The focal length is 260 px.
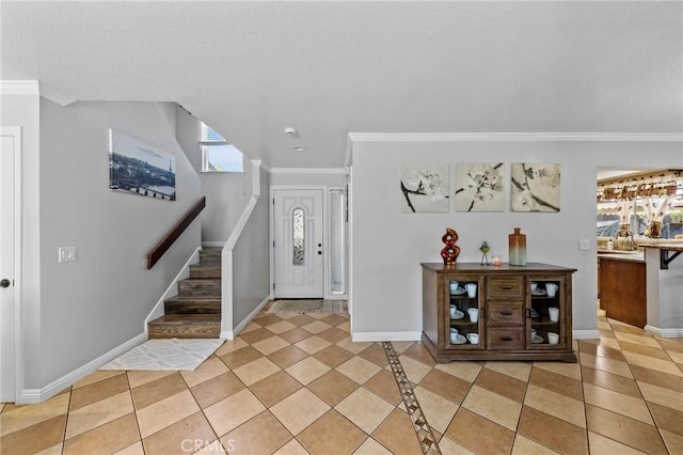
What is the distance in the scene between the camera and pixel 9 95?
1854mm

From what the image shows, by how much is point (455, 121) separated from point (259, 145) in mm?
2257

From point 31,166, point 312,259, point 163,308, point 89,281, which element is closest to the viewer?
point 31,166

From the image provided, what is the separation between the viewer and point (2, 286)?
184 centimetres

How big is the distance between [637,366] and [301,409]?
9.86 ft

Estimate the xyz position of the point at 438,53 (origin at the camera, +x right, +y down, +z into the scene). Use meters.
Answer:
(0.56, -1.01, 1.50)

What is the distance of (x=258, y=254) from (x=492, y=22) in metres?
3.60

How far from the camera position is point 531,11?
3.94 feet

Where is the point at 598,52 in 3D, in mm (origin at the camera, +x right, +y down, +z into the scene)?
(1498, -1018, 1497)

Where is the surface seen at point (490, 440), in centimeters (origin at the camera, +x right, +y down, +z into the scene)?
(89, 127, 153)

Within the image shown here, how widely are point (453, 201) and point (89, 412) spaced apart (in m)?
3.58

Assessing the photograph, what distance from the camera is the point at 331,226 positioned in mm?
4504

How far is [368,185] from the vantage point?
2875 mm

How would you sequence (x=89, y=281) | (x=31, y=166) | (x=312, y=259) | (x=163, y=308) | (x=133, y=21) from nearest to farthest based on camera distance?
(x=133, y=21) < (x=31, y=166) < (x=89, y=281) < (x=163, y=308) < (x=312, y=259)

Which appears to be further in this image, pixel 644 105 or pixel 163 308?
pixel 163 308

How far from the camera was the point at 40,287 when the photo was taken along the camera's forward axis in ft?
6.24

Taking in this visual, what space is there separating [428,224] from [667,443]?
83.4 inches

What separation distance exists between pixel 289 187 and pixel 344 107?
2448 mm

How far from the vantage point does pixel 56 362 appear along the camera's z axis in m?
2.00

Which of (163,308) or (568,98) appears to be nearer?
(568,98)

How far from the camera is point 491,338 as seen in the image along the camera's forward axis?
2398mm

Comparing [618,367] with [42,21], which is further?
[618,367]

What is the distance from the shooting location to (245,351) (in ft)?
8.66
